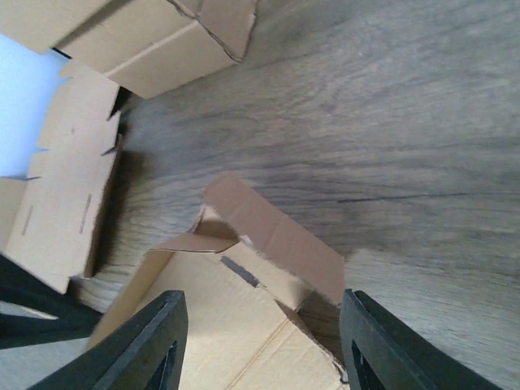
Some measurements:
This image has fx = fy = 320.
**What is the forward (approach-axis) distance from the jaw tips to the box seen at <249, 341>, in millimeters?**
About 80 millimeters, forward only.

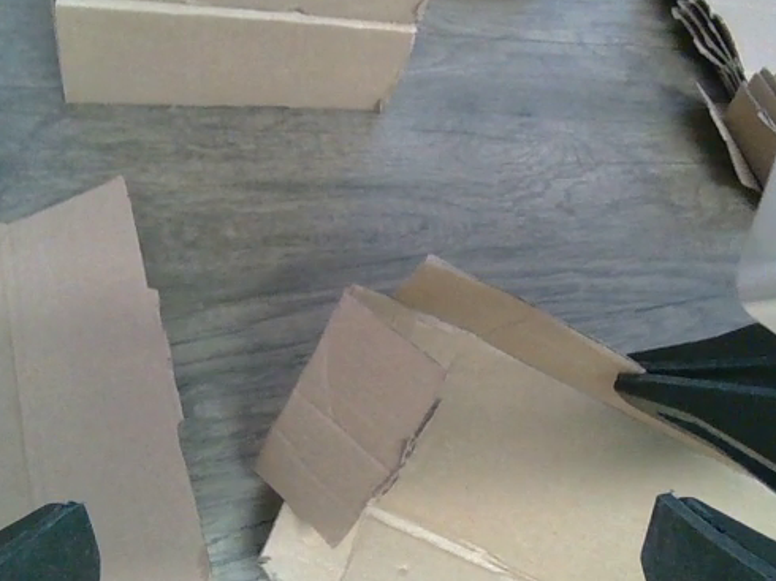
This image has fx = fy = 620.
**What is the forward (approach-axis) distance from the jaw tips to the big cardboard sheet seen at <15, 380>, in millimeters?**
About 141 millimeters, forward only.

